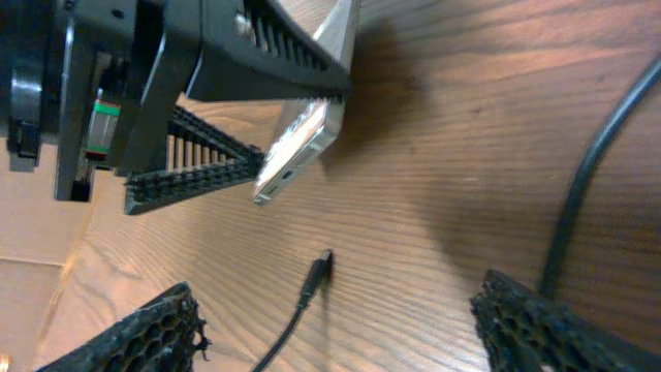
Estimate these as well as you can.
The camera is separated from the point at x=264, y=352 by 219 millimetres.
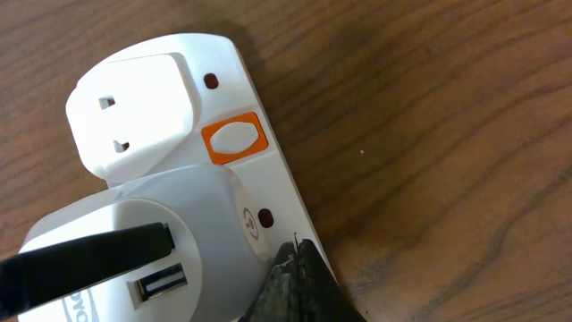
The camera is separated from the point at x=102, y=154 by 106 millimetres.
